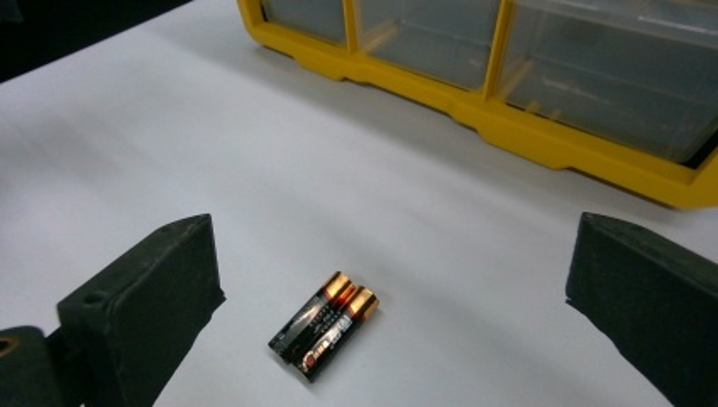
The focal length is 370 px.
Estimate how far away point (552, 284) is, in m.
0.186
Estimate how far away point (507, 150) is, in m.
0.248
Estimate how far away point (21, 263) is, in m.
0.227
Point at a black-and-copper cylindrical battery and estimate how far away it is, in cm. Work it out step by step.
Position in the image: (359, 309)
Endpoints: (303, 372), (372, 292)
Span in pixels = √((372 - 303)² + (372 - 292)²) = 106 px
Real span ≈ 4.7 cm
Depth = focal length × real span / span in pixels = 370 × 4.7 / 106 = 16.4 cm
